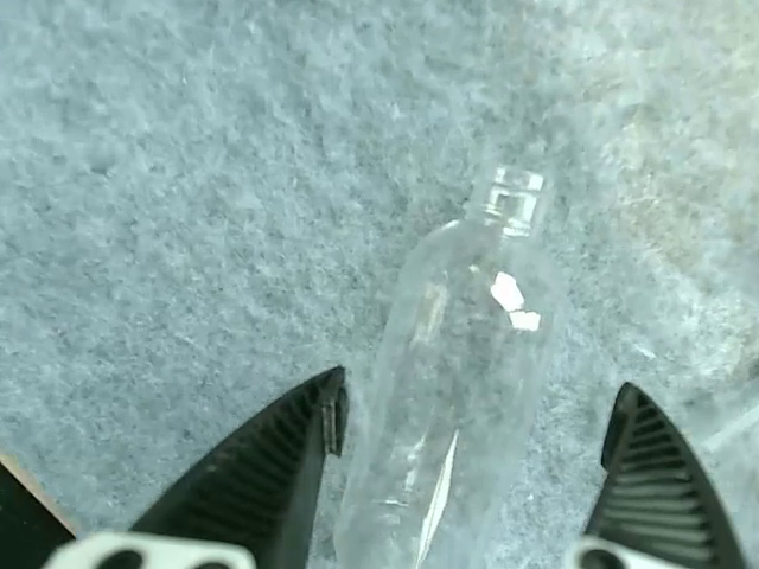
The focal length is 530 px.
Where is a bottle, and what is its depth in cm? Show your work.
Pixel: (465, 350)
Edge pixels: (378, 355), (539, 397)
Size in pixels = √((539 − 378)² + (397 − 355)²) = 166 px
Real size ≈ 5.0 cm
Depth = focal length × real size ÷ size in pixels = 530 × 5.0 ÷ 166 = 16.0 cm
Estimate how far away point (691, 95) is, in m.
0.136
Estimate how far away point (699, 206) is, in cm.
14.4
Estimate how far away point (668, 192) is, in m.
0.143
